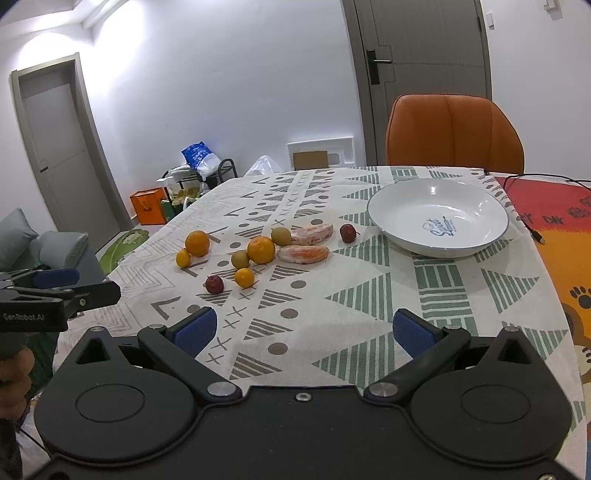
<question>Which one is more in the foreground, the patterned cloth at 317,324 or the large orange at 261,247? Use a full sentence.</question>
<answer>In the comparison between the patterned cloth at 317,324 and the large orange at 261,247, the closer to the camera is the patterned cloth.</answer>
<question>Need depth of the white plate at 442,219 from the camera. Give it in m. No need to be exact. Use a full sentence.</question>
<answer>The estimated depth of the white plate at 442,219 from the camera is 0.38 m.</answer>
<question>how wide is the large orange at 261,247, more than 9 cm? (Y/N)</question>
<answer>N</answer>
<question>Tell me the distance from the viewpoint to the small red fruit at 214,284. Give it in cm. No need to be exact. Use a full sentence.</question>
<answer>The camera sees the small red fruit at 214,284 at a depth of 33 cm.</answer>
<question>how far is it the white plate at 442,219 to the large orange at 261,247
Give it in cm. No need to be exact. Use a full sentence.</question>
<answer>The distance separating the white plate at 442,219 and the large orange at 261,247 is roughly 27 cm.</answer>
